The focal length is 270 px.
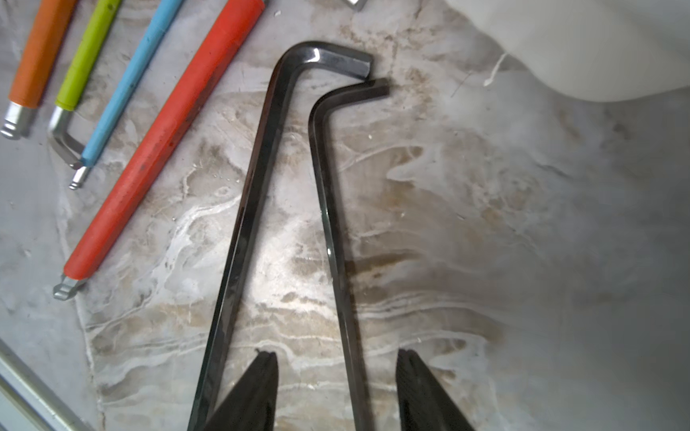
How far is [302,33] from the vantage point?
13.5 centimetres

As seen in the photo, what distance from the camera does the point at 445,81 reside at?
0.129 meters

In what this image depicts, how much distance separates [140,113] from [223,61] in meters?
0.060

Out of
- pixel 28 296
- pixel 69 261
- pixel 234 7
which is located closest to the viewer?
pixel 234 7

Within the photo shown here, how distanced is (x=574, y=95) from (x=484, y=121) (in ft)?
0.115

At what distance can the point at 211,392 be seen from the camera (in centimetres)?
15.7

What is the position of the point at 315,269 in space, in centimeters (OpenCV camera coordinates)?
(-1.6, 2.7, 14.6)

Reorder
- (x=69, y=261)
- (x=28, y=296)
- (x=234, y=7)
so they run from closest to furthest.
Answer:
1. (x=234, y=7)
2. (x=69, y=261)
3. (x=28, y=296)

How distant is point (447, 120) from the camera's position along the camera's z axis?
0.131 m

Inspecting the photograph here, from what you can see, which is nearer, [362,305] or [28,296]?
[362,305]

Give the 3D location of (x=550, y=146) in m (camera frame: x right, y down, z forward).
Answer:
(0.095, -0.030, 0.127)

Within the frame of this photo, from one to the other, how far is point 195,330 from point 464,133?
180mm

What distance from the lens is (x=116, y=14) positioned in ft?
0.479

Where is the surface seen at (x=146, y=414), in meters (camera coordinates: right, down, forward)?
(-0.126, 0.117, 0.168)

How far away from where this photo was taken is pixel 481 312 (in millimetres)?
138

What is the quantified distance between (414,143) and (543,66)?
2.41 inches

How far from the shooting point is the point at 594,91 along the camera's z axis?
0.116 metres

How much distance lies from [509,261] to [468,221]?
1.05 inches

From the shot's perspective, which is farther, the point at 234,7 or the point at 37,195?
the point at 37,195

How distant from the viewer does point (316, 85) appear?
5.37 inches

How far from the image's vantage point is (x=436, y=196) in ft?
0.442

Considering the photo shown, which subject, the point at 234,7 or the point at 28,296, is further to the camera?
the point at 28,296

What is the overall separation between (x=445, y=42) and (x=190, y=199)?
0.154 metres
